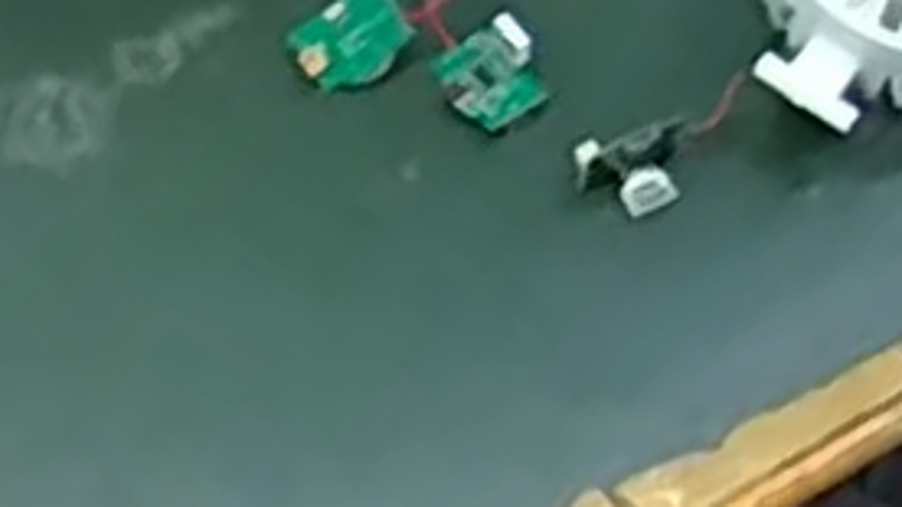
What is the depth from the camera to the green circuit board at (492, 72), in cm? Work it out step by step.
Edges: (447, 102), (532, 41)
True span across the line of sight: about 2.9 cm
Span in pixels = sqrt((532 - 447)^2 + (102 - 41)^2) = 105 px
Focal length: about 1960 px
Depth = focal length * true span / span in pixels = 1960 * 2.9 / 105 = 54.1 cm
